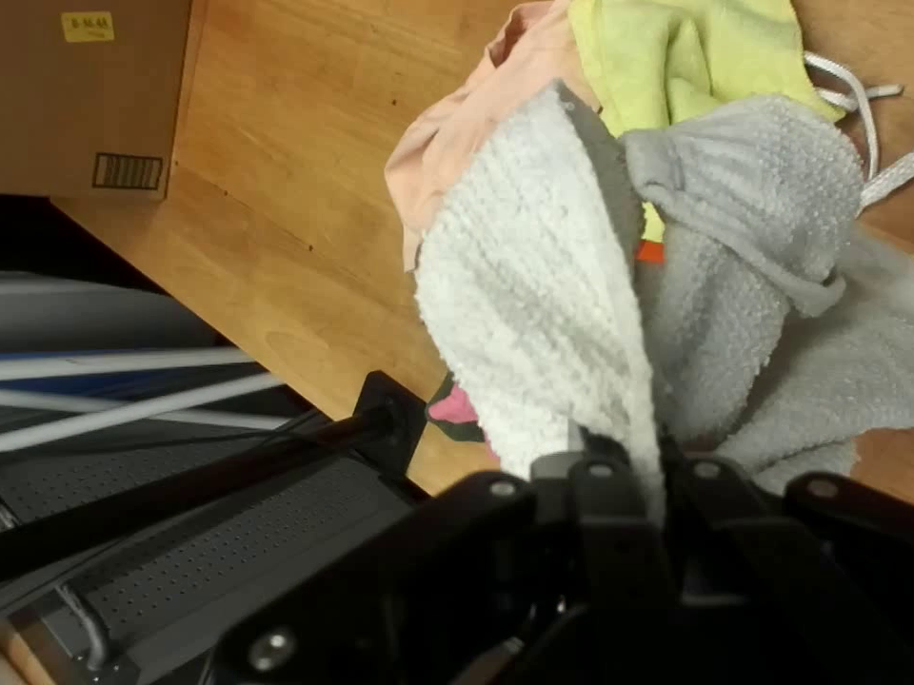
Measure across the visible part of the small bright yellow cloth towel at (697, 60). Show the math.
Actual span ≈ 13.4 cm
Edges: (584, 68), (802, 53)
Span in the image = √((802 - 584)² + (68 - 53)²) = 219 px
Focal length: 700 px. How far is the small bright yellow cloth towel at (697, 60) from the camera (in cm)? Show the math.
Distance = focal length × actual span / span in the image = 700 × 13.4 / 219 = 42.8 cm
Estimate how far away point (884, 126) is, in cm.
44.0
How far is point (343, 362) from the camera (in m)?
0.703
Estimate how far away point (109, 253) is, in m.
1.143
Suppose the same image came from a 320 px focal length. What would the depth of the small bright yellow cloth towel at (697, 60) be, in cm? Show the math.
Distance = focal length × actual span / span in the image = 320 × 13.4 / 219 = 19.6 cm
